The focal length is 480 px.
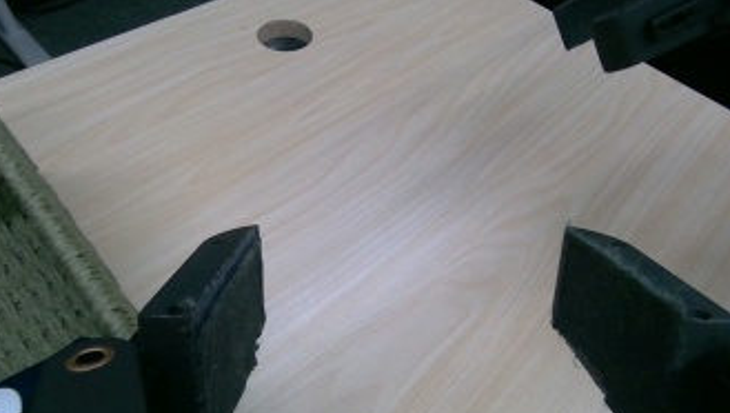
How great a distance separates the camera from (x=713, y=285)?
315 millimetres

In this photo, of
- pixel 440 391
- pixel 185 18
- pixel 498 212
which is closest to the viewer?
pixel 440 391

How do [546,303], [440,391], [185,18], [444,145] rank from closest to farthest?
[440,391]
[546,303]
[444,145]
[185,18]

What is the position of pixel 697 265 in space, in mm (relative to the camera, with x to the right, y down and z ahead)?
(227, 40, 324)

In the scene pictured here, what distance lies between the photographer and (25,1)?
1551 mm

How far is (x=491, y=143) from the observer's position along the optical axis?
379 millimetres

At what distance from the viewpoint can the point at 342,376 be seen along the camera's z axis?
0.257 metres

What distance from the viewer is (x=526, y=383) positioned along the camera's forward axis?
0.864 ft

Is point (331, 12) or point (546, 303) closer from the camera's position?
point (546, 303)

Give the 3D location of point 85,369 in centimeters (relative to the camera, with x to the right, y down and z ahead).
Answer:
(-3.7, 2.2, 6.3)

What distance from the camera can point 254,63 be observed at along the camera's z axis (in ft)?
1.357

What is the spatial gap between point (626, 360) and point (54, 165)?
361 millimetres

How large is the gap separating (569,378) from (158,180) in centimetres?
28.6

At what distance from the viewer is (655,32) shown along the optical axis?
19.3 cm

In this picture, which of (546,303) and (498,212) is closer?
(546,303)

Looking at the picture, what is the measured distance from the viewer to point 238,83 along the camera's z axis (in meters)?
0.396

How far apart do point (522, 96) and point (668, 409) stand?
38.1 cm

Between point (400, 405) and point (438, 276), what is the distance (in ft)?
0.276

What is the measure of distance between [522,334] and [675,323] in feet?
0.743

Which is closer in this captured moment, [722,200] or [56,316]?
[56,316]

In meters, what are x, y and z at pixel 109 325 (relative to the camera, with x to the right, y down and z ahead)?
(-0.076, 0.035, 0.142)

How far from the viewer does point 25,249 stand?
280 millimetres

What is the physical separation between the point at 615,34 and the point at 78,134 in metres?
0.342
